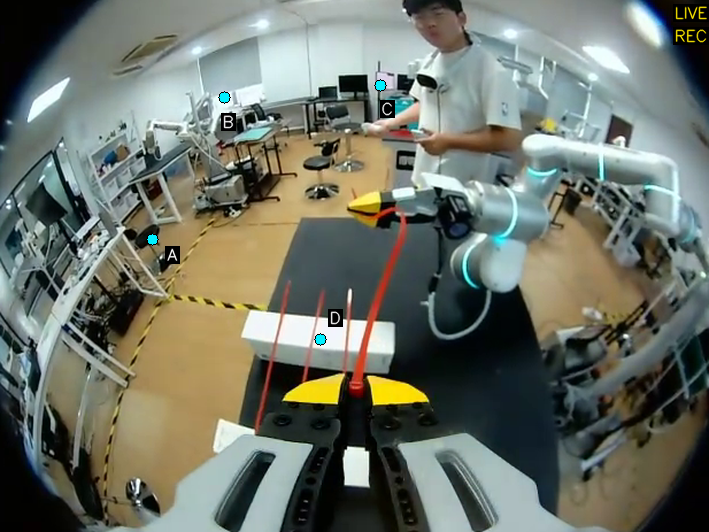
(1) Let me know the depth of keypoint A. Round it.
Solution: approx. 5 feet
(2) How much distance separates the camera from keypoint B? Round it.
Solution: approx. 13 feet
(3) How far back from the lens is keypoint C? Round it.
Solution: approx. 11 feet
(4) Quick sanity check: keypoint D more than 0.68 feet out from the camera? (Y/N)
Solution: Y
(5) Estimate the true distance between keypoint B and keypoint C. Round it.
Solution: approx. 11 feet
